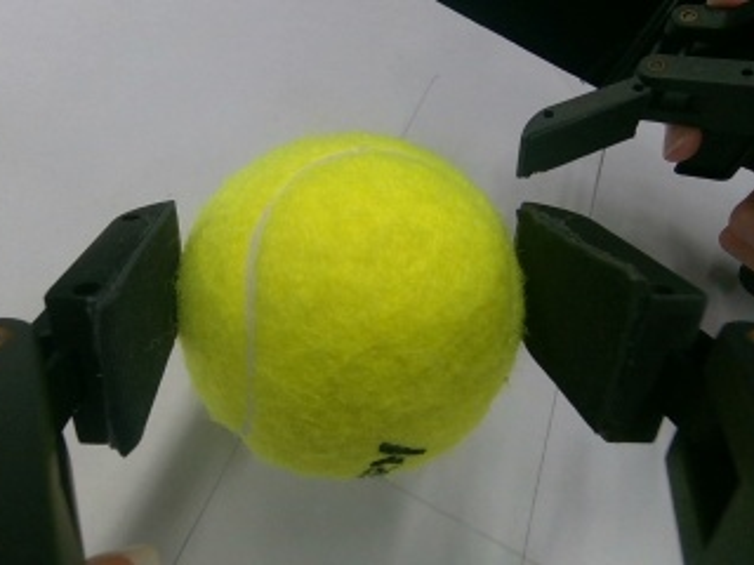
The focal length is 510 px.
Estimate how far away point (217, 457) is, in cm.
14.3
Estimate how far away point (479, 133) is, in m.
0.24
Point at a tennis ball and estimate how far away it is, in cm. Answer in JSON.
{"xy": [352, 302], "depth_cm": 7.9}
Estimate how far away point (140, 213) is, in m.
0.10
